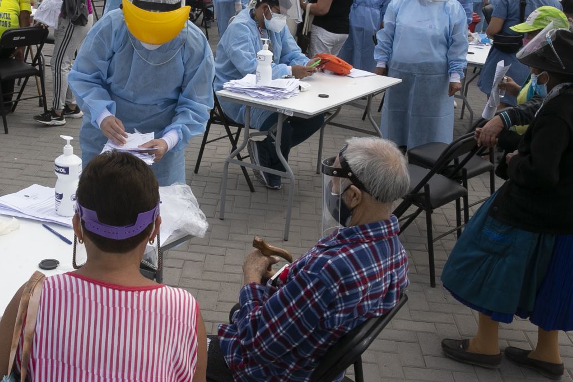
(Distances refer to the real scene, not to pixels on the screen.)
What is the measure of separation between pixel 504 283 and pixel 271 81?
2.14m

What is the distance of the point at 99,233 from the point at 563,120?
2.19 metres

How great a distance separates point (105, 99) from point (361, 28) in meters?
4.95

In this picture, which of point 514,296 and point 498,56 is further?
point 498,56

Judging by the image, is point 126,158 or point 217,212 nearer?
point 126,158

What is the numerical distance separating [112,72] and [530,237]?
207 centimetres

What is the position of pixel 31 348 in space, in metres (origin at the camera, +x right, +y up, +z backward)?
(-0.56, -0.35, -1.57)

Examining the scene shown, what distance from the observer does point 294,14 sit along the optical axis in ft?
18.6

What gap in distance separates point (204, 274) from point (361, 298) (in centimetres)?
223

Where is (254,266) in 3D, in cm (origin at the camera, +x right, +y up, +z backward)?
(-11, -26, -250)

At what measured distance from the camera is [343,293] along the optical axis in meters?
2.07

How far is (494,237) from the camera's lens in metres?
3.45

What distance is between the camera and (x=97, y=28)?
132 inches

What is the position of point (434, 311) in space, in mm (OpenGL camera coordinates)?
(816, -667, -4218)

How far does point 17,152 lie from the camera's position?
5867 mm

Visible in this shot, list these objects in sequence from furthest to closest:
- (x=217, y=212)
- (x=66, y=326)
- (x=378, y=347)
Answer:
(x=217, y=212)
(x=378, y=347)
(x=66, y=326)

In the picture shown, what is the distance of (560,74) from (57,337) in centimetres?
243

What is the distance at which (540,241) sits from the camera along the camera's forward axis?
11.1ft

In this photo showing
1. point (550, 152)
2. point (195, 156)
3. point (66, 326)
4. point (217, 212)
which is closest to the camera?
point (66, 326)

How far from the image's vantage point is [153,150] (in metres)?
3.19

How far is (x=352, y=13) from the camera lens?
7858mm

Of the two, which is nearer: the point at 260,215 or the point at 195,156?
the point at 260,215

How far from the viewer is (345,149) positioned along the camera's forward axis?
2294 mm
